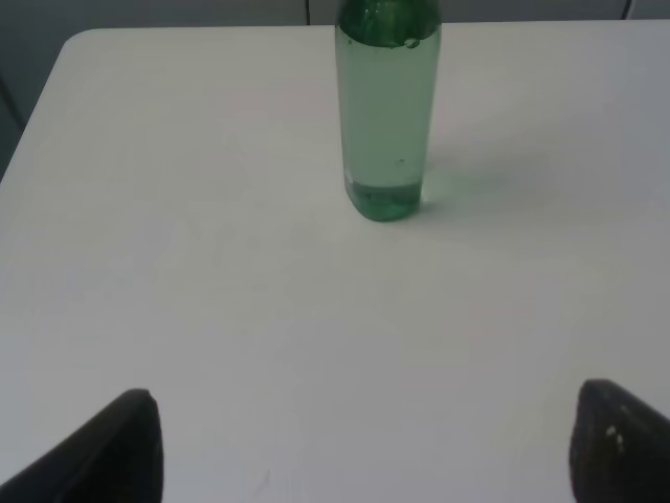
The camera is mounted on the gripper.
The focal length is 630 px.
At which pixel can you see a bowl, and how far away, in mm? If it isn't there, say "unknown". unknown
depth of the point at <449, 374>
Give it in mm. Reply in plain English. From the look of it, the point at <449, 374> is 421 mm from the camera.
